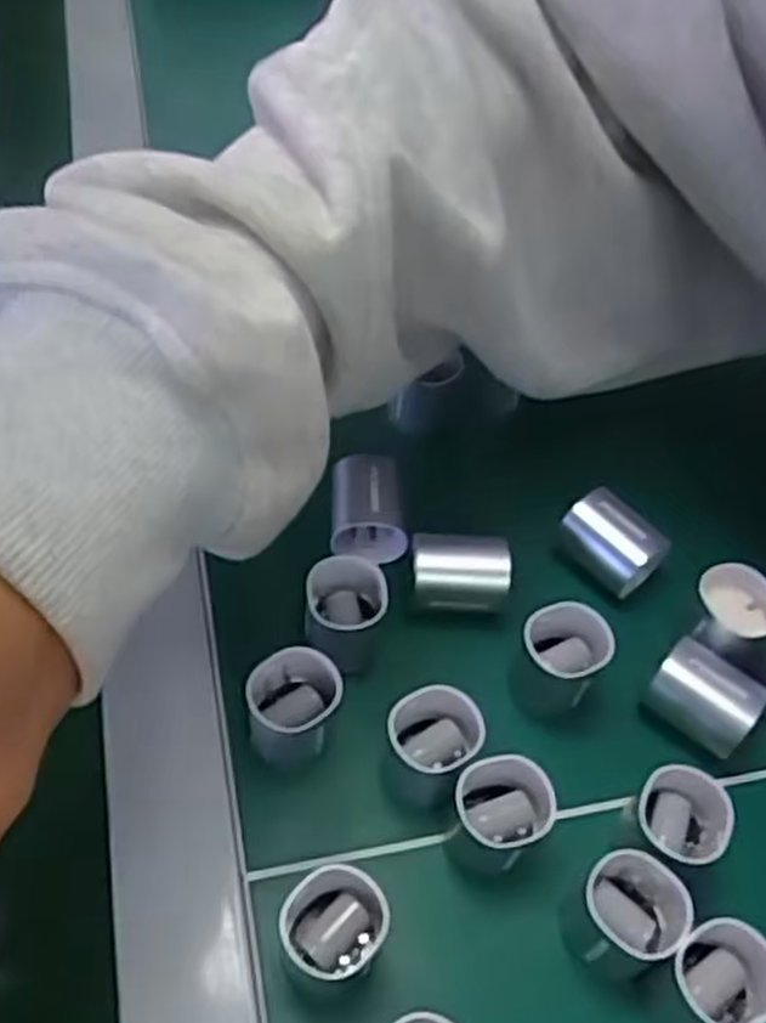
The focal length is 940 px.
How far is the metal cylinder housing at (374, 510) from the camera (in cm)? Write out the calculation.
Edge pixels: (374, 454), (374, 563)
Real span ≈ 4.4 cm
Span in pixels = 563 − 454 = 109 px
Distance = focal length × real span / span in pixels = 940 × 4.4 / 109 = 37.9 cm
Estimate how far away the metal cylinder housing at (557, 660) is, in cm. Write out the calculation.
Edge pixels: (563, 601), (563, 717)
Real span ≈ 4.2 cm
Span in pixels = 717 − 601 = 116 px
Distance = focal length × real span / span in pixels = 940 × 4.2 / 116 = 34.0 cm
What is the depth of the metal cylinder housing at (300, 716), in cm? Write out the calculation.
Edge pixels: (293, 646), (293, 770)
Real span ≈ 4.3 cm
Span in pixels = 770 − 646 = 124 px
Distance = focal length × real span / span in pixels = 940 × 4.3 / 124 = 32.6 cm
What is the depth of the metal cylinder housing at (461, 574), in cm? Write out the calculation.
Edge pixels: (411, 574), (512, 574)
Real span ≈ 3.9 cm
Span in pixels = 512 − 411 = 101 px
Distance = focal length × real span / span in pixels = 940 × 3.9 / 101 = 36.3 cm
